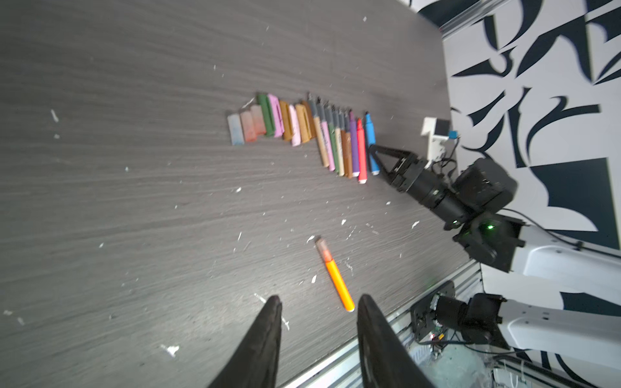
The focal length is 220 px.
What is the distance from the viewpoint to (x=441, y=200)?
15.04 inches

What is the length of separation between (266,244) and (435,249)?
0.474m

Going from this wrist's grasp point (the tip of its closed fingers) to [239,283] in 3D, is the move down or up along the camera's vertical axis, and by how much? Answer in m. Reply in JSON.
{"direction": "down", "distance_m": 0.069}

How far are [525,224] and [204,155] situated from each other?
19.55 inches

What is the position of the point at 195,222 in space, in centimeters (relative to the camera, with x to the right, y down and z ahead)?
(-14.9, 4.2, 26.1)

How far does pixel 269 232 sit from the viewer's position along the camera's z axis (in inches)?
12.34

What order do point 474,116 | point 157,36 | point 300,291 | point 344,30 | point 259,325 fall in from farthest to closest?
point 474,116 > point 344,30 > point 300,291 > point 157,36 > point 259,325

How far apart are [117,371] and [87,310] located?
0.211ft

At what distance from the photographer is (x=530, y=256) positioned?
31.5 cm

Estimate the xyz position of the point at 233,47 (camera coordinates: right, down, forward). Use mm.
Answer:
(-120, -182, 306)

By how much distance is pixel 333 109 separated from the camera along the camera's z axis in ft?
1.325

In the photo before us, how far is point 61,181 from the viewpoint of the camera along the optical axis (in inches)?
7.91

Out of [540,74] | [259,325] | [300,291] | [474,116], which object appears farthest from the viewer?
[474,116]

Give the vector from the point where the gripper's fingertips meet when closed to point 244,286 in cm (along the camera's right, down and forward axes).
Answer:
(-9.7, 7.5, 19.3)

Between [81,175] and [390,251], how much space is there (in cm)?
48.5

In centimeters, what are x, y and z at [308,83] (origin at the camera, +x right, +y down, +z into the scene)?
(-1.8, -16.6, 37.8)

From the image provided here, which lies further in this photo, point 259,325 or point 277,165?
point 277,165

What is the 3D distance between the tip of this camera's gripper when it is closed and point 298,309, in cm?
27.0

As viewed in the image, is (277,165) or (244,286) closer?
(244,286)

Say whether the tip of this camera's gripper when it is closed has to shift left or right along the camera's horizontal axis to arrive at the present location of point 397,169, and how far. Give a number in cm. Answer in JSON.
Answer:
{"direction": "right", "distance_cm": 15.0}

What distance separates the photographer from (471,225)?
0.357 meters

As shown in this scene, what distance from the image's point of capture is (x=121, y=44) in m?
0.234

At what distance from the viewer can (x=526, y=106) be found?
24.22 inches

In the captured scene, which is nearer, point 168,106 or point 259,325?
point 259,325

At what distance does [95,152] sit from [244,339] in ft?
0.849

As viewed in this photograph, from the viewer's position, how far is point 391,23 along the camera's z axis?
55.2 cm

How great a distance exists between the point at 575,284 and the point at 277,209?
414mm
